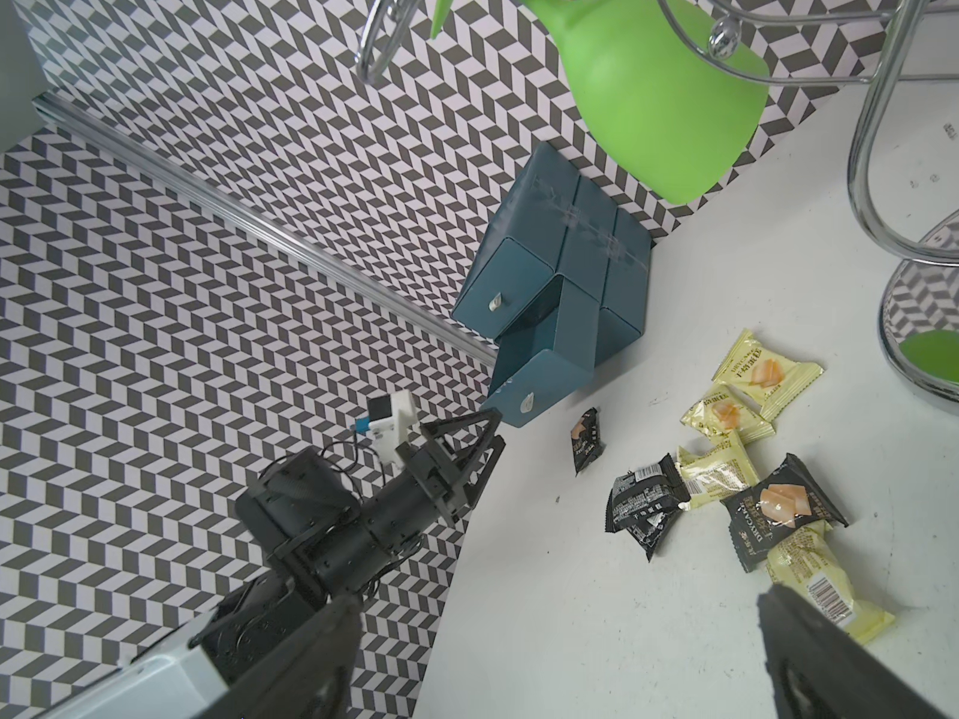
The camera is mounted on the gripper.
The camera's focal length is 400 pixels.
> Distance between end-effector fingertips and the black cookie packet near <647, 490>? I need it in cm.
28.3 centimetres
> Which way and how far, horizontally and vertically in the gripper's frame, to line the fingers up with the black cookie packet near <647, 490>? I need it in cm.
right 9.7 centimetres, then down 15.7 centimetres
